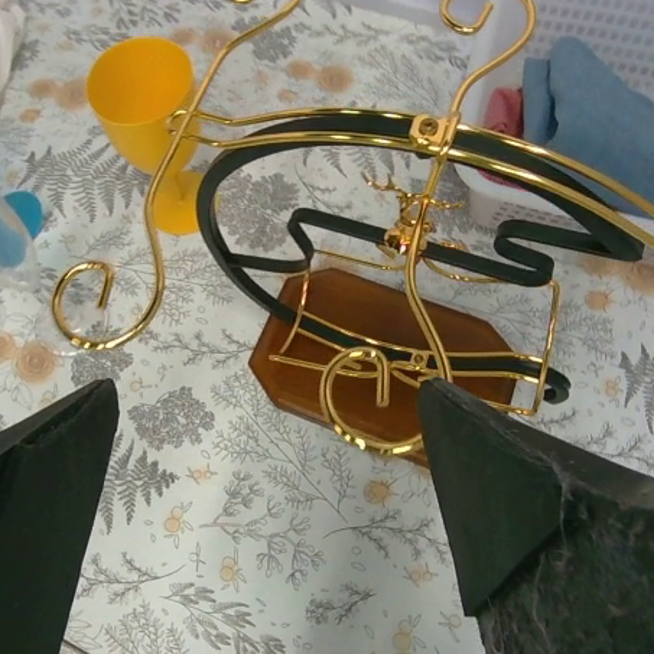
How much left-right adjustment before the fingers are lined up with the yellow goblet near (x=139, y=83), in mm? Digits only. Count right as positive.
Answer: -108
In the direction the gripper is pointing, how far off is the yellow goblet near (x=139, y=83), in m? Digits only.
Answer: 0.356
